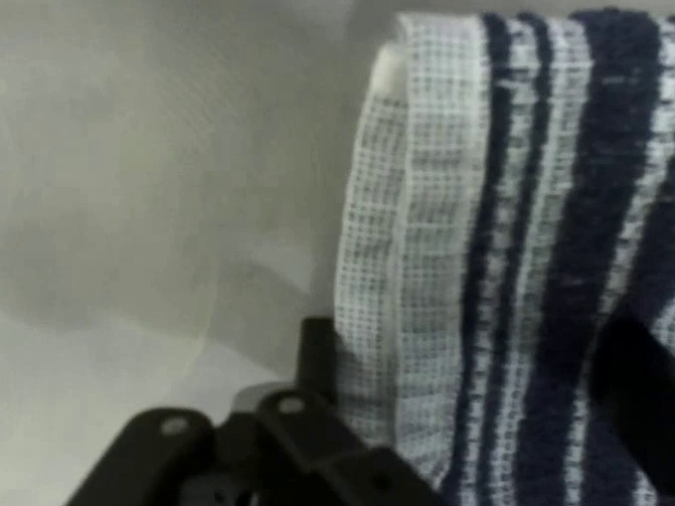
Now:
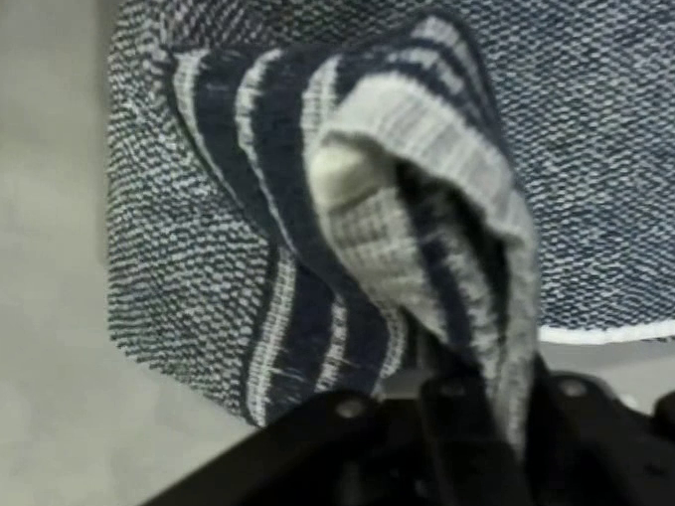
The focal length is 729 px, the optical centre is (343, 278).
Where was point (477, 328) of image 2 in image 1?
moved
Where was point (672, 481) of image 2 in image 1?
on the gripper
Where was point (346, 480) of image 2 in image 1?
on the gripper
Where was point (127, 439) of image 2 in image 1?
out of view
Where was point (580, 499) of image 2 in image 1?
on the gripper
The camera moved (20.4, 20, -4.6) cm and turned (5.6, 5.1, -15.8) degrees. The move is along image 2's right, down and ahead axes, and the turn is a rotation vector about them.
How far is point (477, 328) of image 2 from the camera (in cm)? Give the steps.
In image 1: it moved, so can't triangulate
Estimated depth: about 14.4 cm
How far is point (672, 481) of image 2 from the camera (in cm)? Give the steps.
In image 1: it moves with the camera, so can't triangulate
Estimated depth: about 9.5 cm
